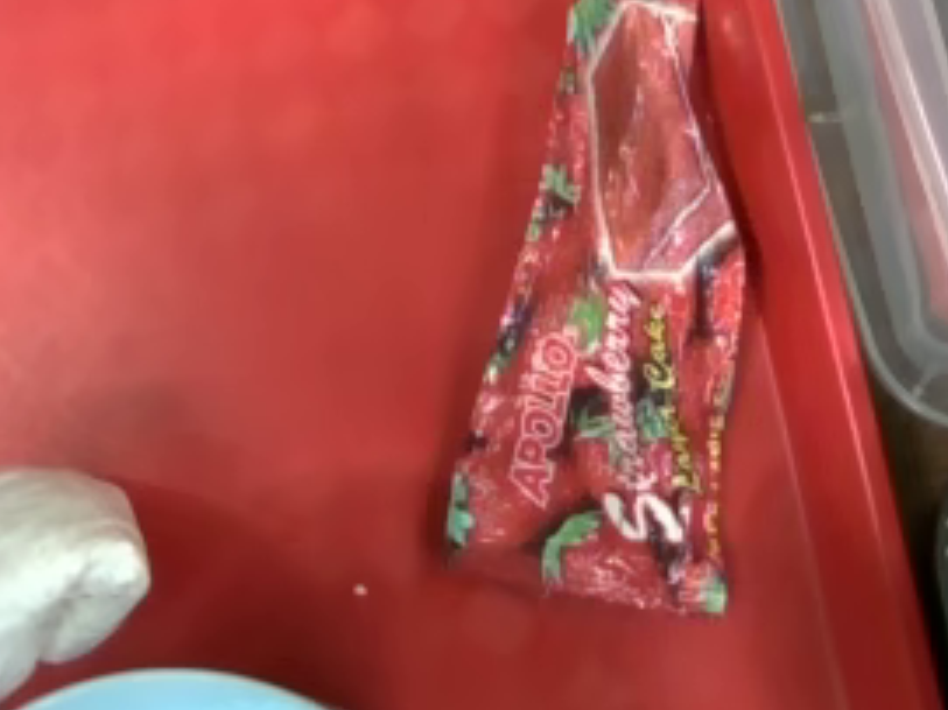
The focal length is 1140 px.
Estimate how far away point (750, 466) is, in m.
0.23
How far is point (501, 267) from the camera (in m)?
0.24
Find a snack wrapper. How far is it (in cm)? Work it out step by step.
Pixel: (582, 508)
Endpoints: (516, 266), (743, 279)
Size in the image = sqrt((743 - 516)**2 + (279 - 266)**2) = 227 px
True size ~ 4.6 cm
Distance from the camera = focal length * true size / size in the image = 1140 * 4.6 / 227 = 23.1 cm
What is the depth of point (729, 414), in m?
0.23
